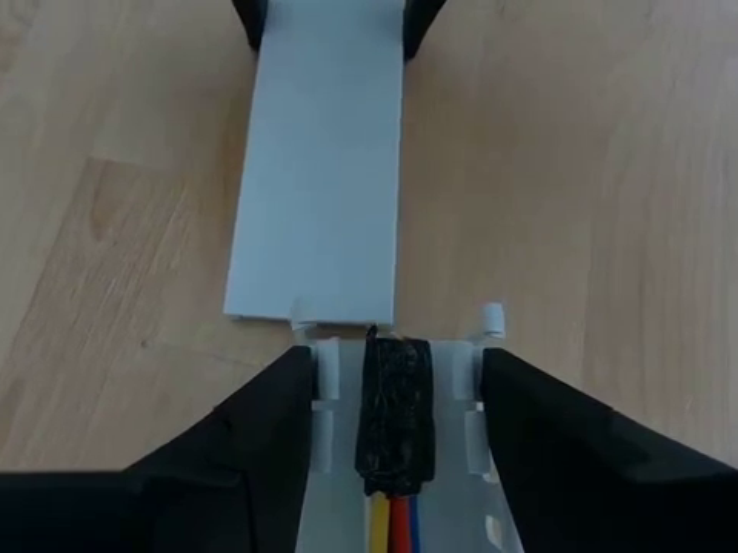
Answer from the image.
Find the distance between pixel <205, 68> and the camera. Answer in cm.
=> It's roughly 18.1 centimeters from the lens.
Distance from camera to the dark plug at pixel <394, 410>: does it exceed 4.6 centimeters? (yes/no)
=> yes
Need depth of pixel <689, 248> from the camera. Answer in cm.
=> The depth is 16.6 centimeters.
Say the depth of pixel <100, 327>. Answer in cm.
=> Pixel <100, 327> sits about 15.0 centimeters away.
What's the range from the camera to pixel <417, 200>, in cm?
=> Close to 16.8 centimeters.
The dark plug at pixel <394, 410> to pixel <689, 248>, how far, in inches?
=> approx 4.7 inches
